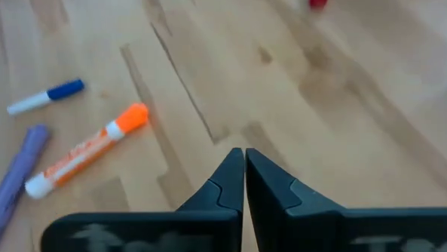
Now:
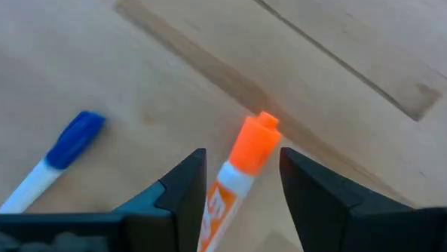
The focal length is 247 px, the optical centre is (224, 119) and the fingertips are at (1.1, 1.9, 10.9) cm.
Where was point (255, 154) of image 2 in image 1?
[131, 123]
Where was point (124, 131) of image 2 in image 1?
[89, 96]
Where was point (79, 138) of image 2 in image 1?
[69, 87]
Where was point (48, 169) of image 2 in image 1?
[46, 97]
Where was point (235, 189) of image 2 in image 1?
[110, 134]
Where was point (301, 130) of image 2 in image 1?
[159, 125]
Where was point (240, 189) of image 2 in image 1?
[112, 135]
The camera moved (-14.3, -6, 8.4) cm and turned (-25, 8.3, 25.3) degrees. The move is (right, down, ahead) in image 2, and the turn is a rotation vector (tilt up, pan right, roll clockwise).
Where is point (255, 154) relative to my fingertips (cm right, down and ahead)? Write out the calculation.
Match in image 1: (131, 123)
Lens distortion: small
Corrected for the turn = (131, 123) rotated by (25, -8.3, -25.3) degrees = (69, 64)
Disparity in x = 69 − 255 = -186 px
Pixels from centre = 69 − 224 = -155 px
Depth = (focal length × move right − pixels from centre × move ahead) / disparity = (247 × (-14.3) − (-155) × 8.4) / (-186) = (-3532.1 − (-1302)) / (-186) = -2230.1 / (-186) = 12.0 cm
Right of the camera = (x − centre x) × depth / focal length = (255 − 224) × 12.0 / 247 = 1.5 cm
Down from the camera = (y − centre y) × depth / focal length = (154 − 119) × 12.0 / 247 = 1.7 cm
Offset = (right, down, depth) − fingertips = (1.5, 1.7, 12.0) − (1.1, 1.9, 10.9) = (0.4, -0.2, 1.1) cm
Would closing now pinch that exact spot? maybe
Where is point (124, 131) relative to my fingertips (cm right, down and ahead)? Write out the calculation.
Match in image 1: (89, 96)
Lens distortion: small
Corrected for the turn = (89, 96) rotated by (25, -8.3, -25.3) degrees = (1, 57)
Disparity in x = 1 − 124 = -123 px
Pixels from centre = 1 − 224 = -223 px
Depth = (focal length × move right − pixels from centre × move ahead) / disparity = (247 × (-14.3) − (-223) × 8.4) / (-123) = (-3532.1 − (-1873.2)) / (-123) = -1658.9 / (-123) = 13.5 cm
Right of the camera = (x − centre x) × depth / focal length = (124 − 224) × 13.5 / 247 = -5.5 cm
Down from the camera = (y − centre y) × depth / focal length = (131 − 119) × 13.5 / 247 = 0.7 cm
Offset = (right, down, depth) − fingertips = (-5.5, 0.7, 13.5) − (1.1, 1.9, 10.9) = (-6.6, -1.2, 2.6) cm
Would closing now pinch that exact spot? no
